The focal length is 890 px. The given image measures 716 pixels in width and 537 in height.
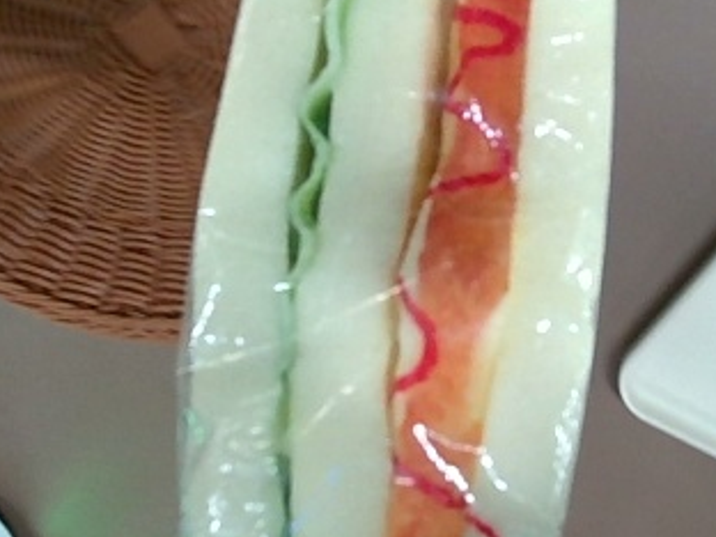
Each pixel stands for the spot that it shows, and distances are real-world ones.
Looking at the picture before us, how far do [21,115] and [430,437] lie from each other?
0.40m

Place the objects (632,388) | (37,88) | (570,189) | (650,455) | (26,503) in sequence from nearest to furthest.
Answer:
(570,189)
(37,88)
(632,388)
(650,455)
(26,503)

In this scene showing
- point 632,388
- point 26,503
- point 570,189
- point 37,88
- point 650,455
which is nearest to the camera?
point 570,189

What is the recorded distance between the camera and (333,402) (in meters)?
0.11

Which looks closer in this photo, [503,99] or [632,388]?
[503,99]

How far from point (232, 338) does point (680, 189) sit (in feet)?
1.26

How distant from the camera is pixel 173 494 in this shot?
608 millimetres

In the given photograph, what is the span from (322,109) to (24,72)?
0.37m

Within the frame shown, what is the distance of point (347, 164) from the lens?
113 millimetres

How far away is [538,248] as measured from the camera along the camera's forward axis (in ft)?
0.35

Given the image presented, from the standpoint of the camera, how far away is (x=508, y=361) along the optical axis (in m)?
0.11

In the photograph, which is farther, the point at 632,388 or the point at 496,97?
the point at 632,388

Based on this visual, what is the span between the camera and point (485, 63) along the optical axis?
0.363ft

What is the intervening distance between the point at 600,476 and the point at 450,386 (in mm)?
489

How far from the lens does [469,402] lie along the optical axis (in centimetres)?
10.7

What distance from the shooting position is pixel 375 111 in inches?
4.47

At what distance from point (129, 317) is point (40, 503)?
22.3 cm

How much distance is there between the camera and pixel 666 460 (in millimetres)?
546

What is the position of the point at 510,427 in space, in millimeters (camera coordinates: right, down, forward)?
(19, 19, 107)

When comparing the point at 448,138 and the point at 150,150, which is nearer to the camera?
the point at 448,138

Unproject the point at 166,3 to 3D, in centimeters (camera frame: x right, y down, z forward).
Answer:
(-8.5, -12.0, 41.2)

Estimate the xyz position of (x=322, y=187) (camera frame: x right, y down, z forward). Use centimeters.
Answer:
(-0.4, -1.0, 11.4)

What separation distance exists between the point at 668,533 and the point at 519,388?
1.754ft
